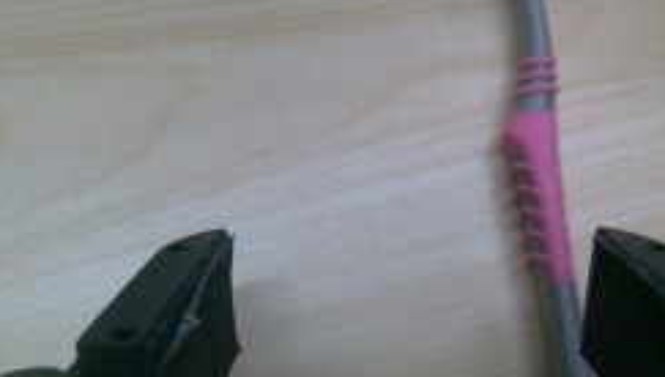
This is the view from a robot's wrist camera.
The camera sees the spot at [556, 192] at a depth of 0.119 metres.
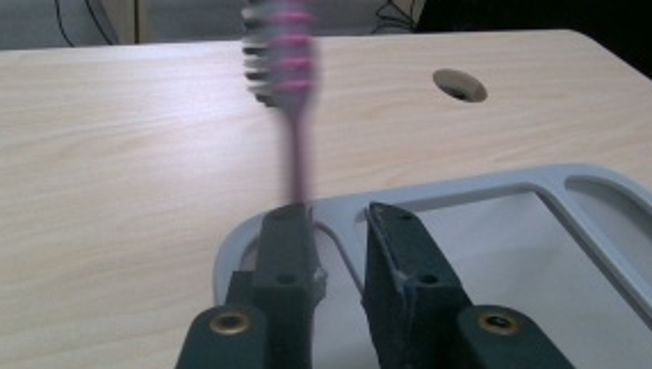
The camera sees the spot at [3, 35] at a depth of 1.311 metres.
